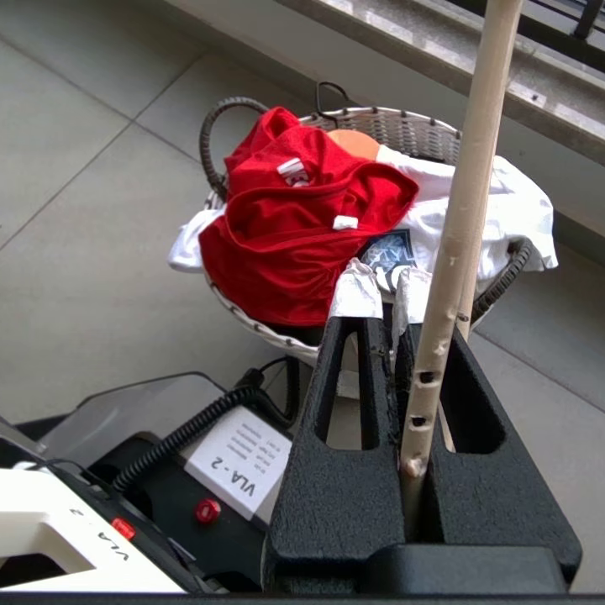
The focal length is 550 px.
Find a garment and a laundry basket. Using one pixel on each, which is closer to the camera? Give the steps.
Garment: at (283, 240), depth ~ 57.6 cm
Laundry basket: at (407, 131), depth ~ 72.6 cm
Depths: 57.6 < 72.6
Answer: garment
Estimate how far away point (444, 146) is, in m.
0.715
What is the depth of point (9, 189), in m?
1.116
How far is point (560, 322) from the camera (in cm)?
94.1
